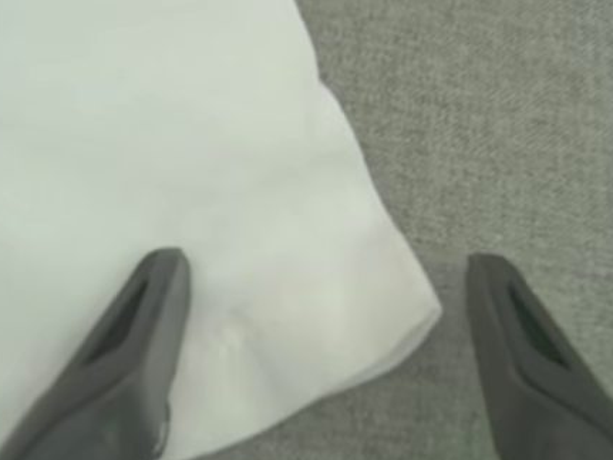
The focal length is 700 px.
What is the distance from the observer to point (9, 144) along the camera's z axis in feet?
0.318

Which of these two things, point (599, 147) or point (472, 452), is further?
point (599, 147)

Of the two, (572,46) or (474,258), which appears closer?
(474,258)

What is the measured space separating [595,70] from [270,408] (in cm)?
8.4

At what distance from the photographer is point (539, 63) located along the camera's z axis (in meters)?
0.123

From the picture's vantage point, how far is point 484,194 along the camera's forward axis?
0.366ft

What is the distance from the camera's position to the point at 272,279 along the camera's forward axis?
9.9 cm

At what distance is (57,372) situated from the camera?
90mm

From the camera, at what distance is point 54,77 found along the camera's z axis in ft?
0.331

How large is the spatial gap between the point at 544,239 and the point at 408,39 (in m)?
0.040

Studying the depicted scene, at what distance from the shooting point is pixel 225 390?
93 millimetres

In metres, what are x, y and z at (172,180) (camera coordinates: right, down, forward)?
(-0.019, -0.007, 0.101)

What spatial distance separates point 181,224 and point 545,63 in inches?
2.79

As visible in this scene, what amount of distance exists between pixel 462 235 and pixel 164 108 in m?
0.049

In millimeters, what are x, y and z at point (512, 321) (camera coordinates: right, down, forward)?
(26, 11, 88)

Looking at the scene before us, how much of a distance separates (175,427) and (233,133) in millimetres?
42

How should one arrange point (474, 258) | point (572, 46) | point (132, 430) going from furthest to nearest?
point (572, 46), point (474, 258), point (132, 430)

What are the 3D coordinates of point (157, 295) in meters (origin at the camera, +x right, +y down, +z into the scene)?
(-0.019, 0.008, 0.090)

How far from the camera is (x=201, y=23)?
0.359ft

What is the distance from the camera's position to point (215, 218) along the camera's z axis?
0.100 meters

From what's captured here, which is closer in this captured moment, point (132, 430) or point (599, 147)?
point (132, 430)

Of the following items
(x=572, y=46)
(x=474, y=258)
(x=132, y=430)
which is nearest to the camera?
(x=132, y=430)
